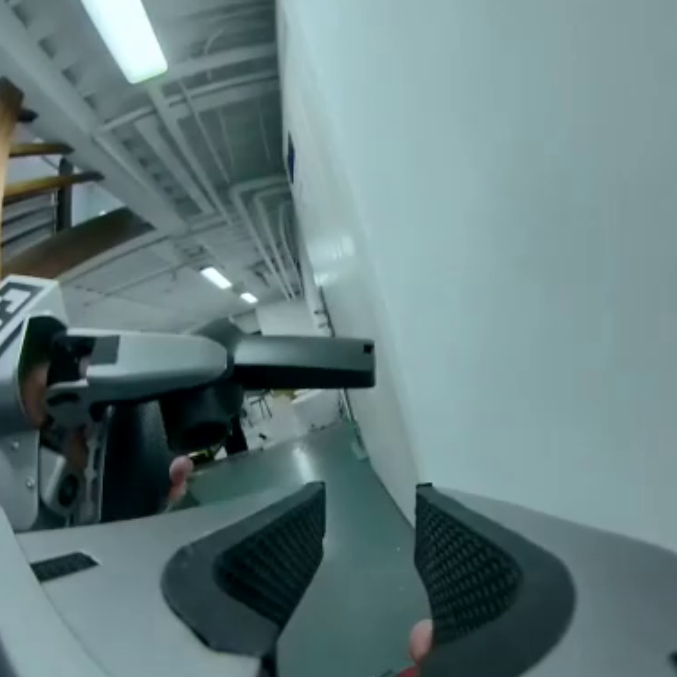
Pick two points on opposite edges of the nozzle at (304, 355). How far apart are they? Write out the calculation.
Physical size ≈ 3.5 cm
Edges: (304, 337), (304, 388)
Size in the image = 388 − 337 = 51 px
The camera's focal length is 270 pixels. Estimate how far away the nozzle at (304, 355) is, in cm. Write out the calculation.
Depth = focal length × physical size / size in the image = 270 × 3.5 / 51 = 18.5 cm
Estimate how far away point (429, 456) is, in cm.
56.4
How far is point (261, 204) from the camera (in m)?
2.254
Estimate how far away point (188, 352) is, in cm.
12.8
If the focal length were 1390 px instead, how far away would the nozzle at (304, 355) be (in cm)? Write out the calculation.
Depth = focal length × physical size / size in the image = 1390 × 3.5 / 51 = 95.4 cm
